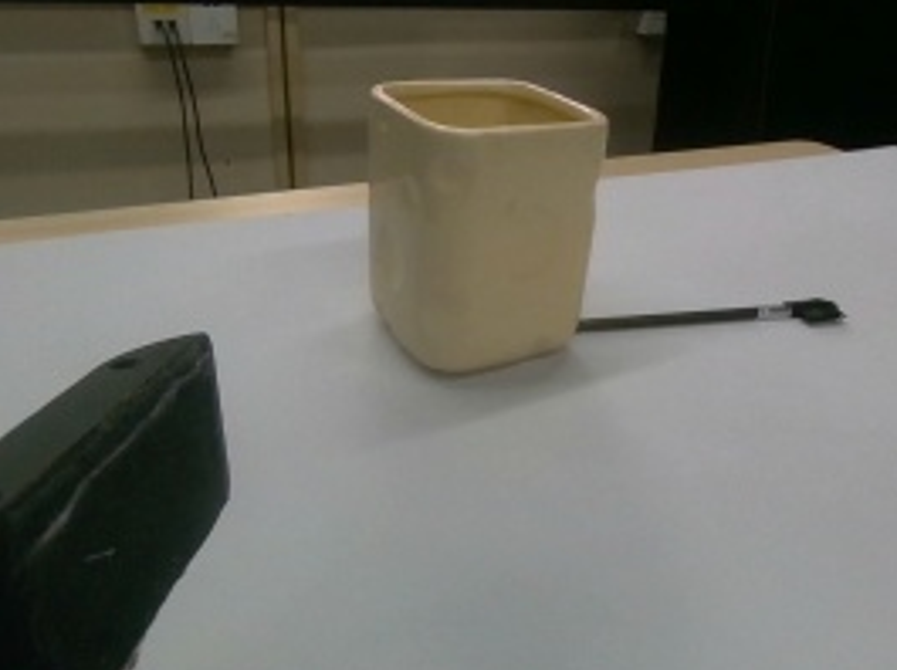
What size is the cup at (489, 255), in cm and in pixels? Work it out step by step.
True span: about 13.4 cm
Opposite edges: (489, 79), (489, 367)
Span in the image = 367 - 79 = 288 px
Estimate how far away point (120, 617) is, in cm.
6.8
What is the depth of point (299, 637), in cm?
20.2
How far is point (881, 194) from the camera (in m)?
0.588
